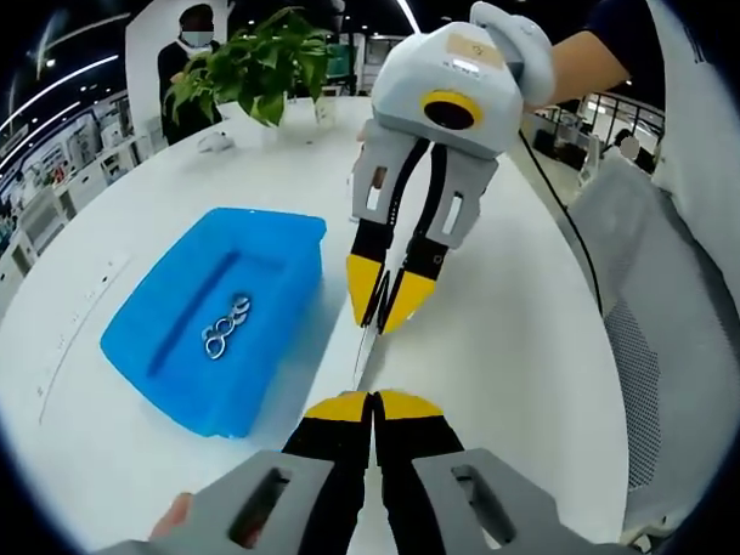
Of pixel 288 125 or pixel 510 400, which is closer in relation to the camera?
pixel 510 400

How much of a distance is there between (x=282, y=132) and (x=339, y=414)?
719mm

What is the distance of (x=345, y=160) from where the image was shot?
1.388 feet

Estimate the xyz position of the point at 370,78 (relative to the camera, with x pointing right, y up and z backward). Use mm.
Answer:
(1, 4909, -4902)

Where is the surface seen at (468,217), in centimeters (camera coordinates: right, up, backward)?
(6.0, 3.6, -14.4)

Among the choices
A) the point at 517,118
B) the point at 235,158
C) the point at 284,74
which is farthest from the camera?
the point at 235,158

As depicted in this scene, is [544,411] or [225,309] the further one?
[225,309]

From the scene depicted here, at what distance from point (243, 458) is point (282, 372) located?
66 millimetres

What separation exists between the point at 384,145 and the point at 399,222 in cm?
14.9

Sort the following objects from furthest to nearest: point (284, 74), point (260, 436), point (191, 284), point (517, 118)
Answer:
point (284, 74) > point (191, 284) > point (260, 436) > point (517, 118)

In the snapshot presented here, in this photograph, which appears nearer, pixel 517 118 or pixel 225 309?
pixel 517 118

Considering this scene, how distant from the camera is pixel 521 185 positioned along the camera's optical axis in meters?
0.409

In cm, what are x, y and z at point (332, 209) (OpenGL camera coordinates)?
(-4.6, 8.3, -30.1)

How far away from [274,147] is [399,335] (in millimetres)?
518

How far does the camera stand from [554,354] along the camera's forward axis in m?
0.165

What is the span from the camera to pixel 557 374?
15.2 cm

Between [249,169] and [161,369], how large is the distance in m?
0.384

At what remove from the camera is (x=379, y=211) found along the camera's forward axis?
149mm

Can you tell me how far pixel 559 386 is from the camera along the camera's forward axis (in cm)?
14.4

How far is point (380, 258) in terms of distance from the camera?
153 mm

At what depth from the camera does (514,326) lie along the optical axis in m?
0.187

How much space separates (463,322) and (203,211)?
35.3cm

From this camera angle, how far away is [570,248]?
10.77 inches
